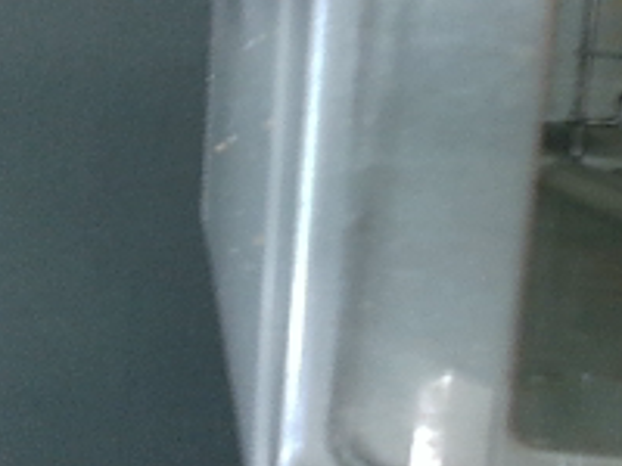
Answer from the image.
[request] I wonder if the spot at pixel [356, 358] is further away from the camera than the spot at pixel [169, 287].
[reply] Nope
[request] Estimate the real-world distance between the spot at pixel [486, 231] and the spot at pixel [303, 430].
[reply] 2.8 cm
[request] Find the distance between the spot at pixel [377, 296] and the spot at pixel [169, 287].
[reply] 46.0 cm
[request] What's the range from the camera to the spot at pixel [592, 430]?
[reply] 10.0 cm
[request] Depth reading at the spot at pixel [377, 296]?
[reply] 9.5 cm
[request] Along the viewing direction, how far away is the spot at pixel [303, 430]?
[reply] 10.0 cm
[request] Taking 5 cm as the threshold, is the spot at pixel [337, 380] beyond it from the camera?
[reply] Yep
